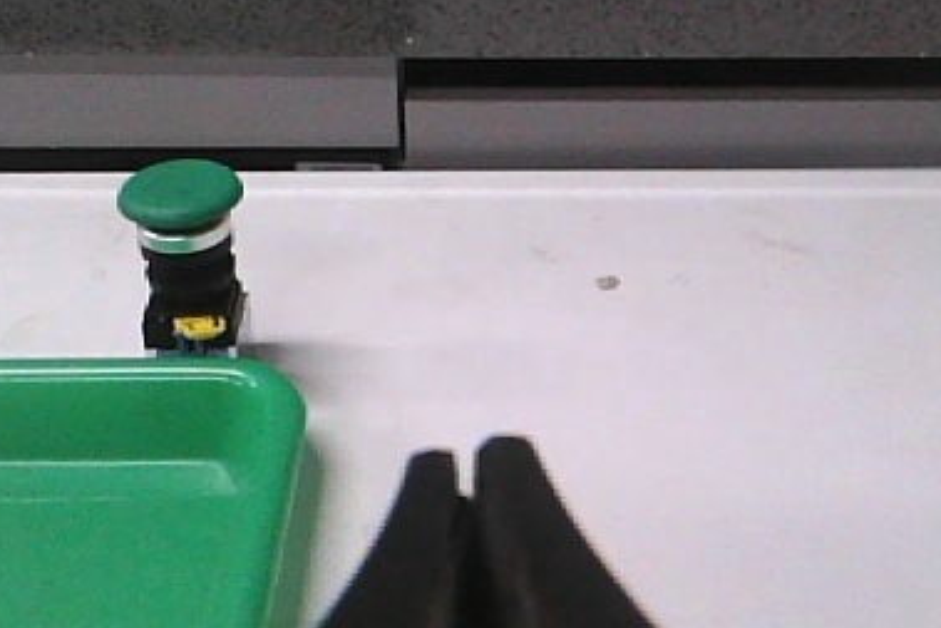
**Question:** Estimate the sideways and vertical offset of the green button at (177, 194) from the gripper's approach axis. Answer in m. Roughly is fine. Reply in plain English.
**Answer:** Aligning the claw with the green button at (177, 194) in the gripper frame takes 0.09 meters to the left and 0.06 meters down.

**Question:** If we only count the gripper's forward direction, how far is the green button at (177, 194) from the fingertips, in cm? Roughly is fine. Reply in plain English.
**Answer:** The along-axis distance from the fingertips to the green button at (177, 194) works out to 26 centimeters.

